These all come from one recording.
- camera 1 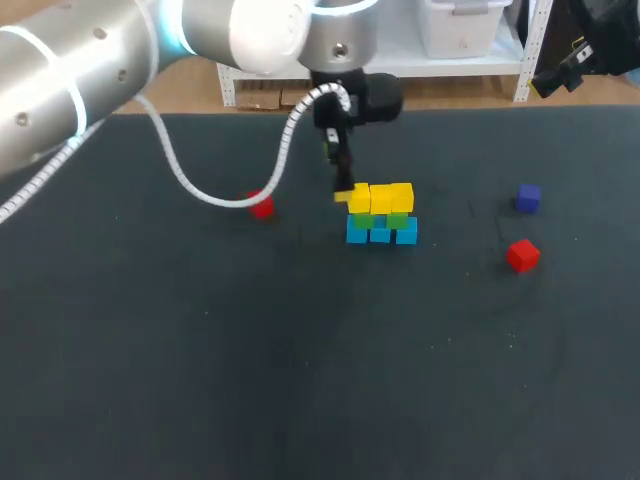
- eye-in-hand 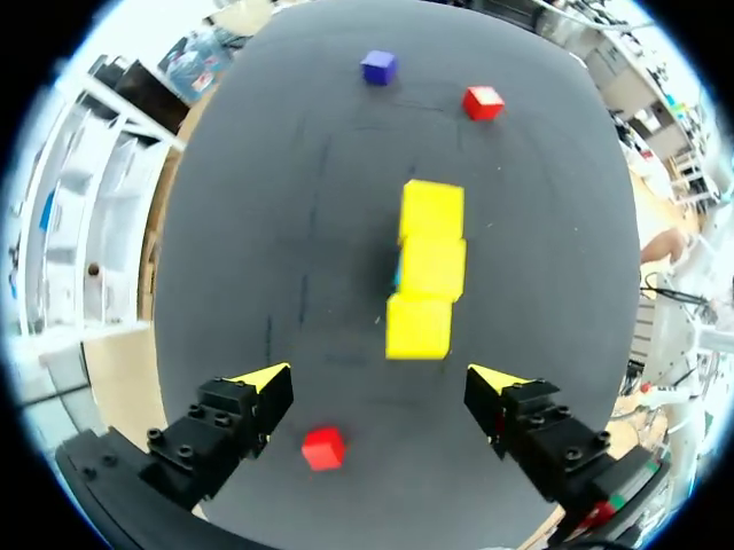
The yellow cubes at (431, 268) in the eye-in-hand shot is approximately three centimetres in width.
